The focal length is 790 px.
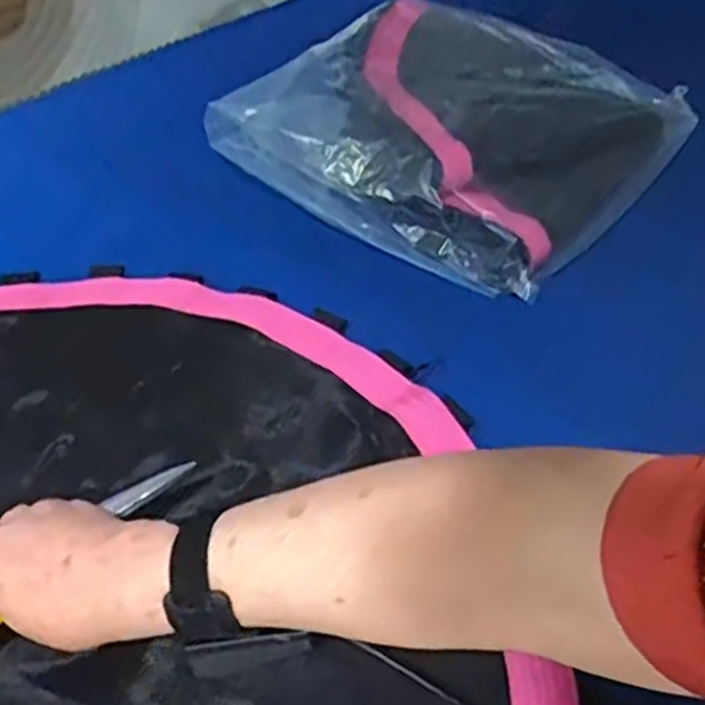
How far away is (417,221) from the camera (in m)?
0.756

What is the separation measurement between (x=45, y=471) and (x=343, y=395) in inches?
9.16

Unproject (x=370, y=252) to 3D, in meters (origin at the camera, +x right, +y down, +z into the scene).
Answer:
(0.017, -0.099, 0.789)

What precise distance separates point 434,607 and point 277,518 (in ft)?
0.288

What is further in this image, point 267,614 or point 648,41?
point 648,41

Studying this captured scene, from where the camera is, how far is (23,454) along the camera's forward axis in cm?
60.6

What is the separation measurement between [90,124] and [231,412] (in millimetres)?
441

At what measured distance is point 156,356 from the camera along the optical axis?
678mm

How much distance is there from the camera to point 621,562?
0.945ft

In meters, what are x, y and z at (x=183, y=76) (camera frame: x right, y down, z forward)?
(-0.188, -0.306, 0.889)

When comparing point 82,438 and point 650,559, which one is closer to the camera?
point 650,559

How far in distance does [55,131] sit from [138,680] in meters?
0.647

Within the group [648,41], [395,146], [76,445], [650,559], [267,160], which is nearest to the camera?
[650,559]

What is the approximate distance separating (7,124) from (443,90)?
487 mm

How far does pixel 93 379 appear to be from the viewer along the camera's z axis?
0.660 meters

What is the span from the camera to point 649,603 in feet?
0.929

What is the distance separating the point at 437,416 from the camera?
1.972ft

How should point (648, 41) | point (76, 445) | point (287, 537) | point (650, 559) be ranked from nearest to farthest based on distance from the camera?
1. point (650, 559)
2. point (287, 537)
3. point (76, 445)
4. point (648, 41)

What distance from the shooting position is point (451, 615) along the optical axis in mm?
333

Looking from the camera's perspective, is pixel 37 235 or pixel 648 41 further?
pixel 648 41

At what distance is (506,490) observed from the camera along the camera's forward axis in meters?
0.321

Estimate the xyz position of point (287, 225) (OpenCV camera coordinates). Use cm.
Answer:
(-6.8, -13.2, 83.2)

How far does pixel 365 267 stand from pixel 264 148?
0.165 metres
